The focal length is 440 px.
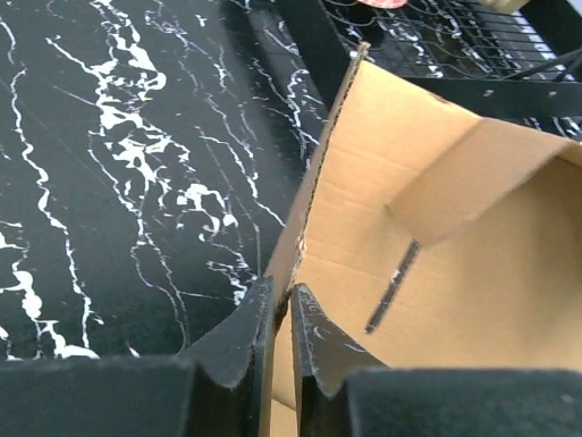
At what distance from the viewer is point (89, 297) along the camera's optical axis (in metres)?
0.24

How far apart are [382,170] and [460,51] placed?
0.43m

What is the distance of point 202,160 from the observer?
324mm

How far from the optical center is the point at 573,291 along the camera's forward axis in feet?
0.73

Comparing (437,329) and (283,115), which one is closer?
(437,329)

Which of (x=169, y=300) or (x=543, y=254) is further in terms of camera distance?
(x=169, y=300)

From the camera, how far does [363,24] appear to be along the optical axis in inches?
19.88

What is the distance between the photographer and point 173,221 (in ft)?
0.95

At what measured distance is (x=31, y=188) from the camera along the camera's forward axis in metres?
0.27

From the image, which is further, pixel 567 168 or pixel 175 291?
pixel 175 291

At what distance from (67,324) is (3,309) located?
32 mm

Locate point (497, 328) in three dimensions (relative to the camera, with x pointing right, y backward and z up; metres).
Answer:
(0.109, -0.230, -0.058)

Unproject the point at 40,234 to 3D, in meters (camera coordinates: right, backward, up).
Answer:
(-0.146, -0.255, -0.009)

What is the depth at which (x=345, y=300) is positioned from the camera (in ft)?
0.71

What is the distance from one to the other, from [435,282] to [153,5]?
346 mm

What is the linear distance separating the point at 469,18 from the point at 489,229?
505 mm

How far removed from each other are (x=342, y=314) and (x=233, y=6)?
0.35 meters

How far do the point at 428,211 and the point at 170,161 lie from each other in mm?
196

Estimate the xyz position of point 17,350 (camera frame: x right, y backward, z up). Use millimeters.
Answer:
(-138, -219, -67)

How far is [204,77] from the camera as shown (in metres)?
0.37

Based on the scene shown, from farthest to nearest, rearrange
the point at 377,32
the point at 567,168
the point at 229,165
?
1. the point at 377,32
2. the point at 229,165
3. the point at 567,168

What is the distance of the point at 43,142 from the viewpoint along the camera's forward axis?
0.29 m

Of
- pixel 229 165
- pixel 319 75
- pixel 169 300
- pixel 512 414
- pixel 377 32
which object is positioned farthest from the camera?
pixel 377 32
